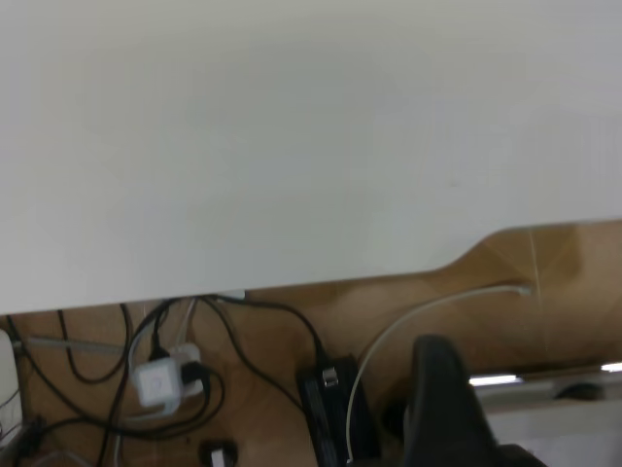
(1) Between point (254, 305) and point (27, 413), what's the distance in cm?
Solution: About 48.2 centimetres, straight-line.
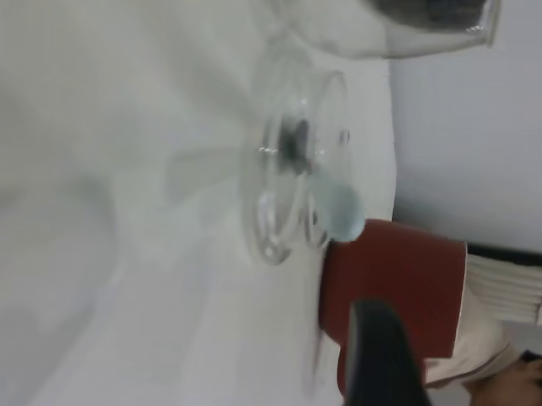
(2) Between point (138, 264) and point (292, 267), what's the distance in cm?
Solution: About 17.4 centimetres, straight-line.
